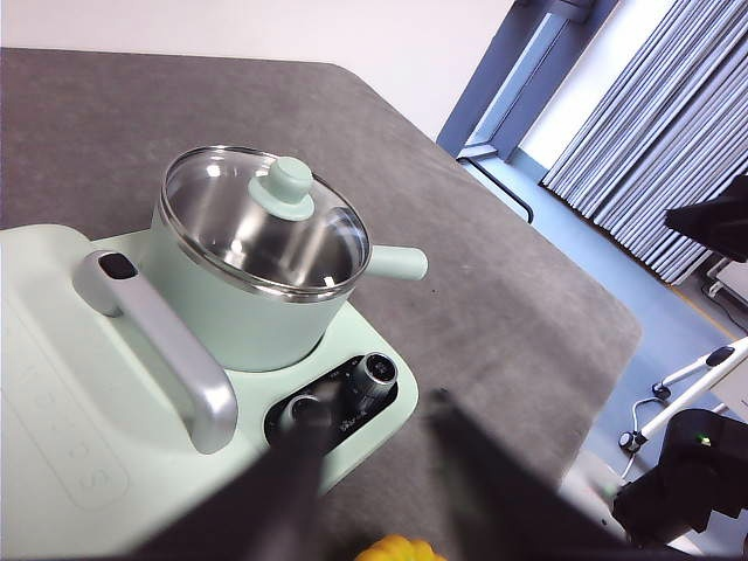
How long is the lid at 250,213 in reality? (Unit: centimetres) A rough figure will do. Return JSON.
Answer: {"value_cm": 16}
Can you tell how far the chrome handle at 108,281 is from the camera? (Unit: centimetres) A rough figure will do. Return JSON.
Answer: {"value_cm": 31}
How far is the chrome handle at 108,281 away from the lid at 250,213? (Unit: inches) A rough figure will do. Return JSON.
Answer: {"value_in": 4}
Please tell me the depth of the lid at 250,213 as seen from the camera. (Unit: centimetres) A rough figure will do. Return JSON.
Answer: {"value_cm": 37}
